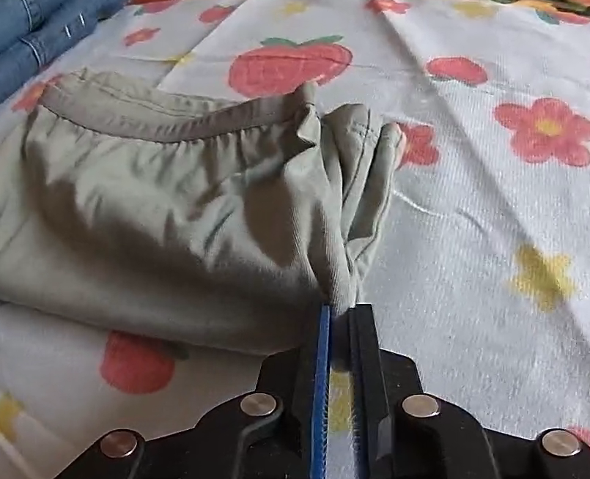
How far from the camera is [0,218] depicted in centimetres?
20.0

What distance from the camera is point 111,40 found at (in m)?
0.369

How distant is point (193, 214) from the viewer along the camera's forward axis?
169mm

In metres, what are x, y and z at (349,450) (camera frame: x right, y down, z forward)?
(0.014, 0.061, 0.124)

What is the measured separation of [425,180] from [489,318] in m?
0.068

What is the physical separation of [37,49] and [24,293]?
0.953ft

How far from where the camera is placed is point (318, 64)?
10.34 inches

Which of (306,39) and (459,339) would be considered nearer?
(459,339)

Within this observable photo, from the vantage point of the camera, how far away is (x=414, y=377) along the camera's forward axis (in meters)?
0.091

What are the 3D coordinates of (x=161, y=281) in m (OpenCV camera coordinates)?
(-0.049, 0.016, 0.165)

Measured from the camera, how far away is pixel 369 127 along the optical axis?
0.185 meters

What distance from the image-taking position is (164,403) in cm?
14.5

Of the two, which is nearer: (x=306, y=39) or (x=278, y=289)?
(x=278, y=289)

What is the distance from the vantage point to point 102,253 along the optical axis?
6.98 inches

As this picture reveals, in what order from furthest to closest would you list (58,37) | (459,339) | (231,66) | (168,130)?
(58,37) → (231,66) → (168,130) → (459,339)

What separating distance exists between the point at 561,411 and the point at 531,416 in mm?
10

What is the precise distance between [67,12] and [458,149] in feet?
1.254

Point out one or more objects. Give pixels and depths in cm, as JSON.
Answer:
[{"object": "pants", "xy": [167, 217], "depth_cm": 16.7}]
